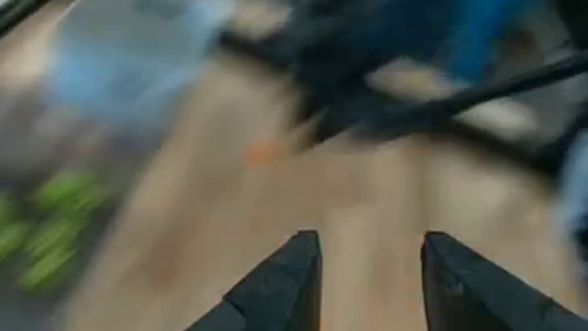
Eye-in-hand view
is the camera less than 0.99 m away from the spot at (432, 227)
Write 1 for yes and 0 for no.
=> 1
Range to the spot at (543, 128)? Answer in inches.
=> 34.0 in
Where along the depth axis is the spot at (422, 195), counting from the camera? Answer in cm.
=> 66.5 cm
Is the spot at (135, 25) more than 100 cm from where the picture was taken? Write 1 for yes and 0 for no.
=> 0
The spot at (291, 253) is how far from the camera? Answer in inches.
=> 3.6 in
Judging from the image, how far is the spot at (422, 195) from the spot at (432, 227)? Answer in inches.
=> 2.0 in
